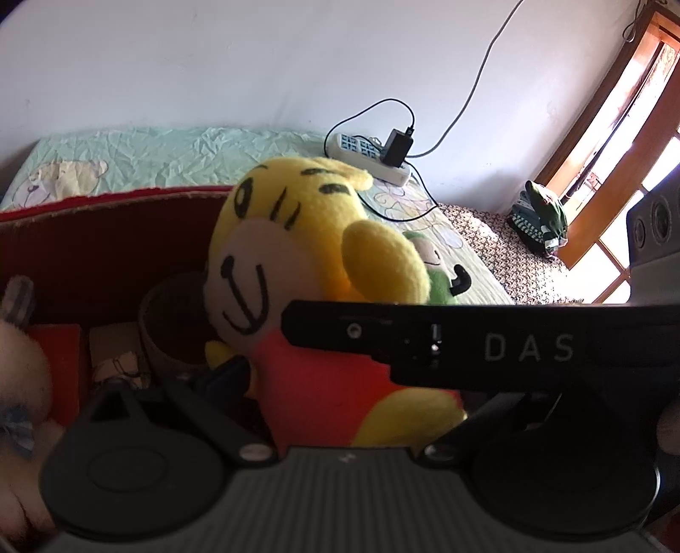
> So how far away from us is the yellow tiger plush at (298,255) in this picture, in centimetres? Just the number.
12.8
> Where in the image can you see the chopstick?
Not in frame
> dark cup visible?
Yes
